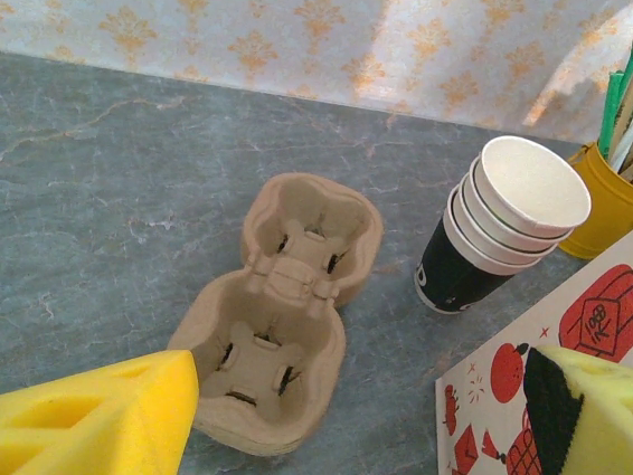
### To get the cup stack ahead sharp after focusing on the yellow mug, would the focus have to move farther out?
No

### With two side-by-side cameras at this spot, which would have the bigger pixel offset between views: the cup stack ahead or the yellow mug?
The cup stack ahead

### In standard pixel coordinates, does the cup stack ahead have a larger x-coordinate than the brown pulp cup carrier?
Yes

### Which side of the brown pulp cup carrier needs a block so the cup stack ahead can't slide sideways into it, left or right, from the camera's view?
Right

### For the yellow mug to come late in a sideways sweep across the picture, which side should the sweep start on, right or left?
Left

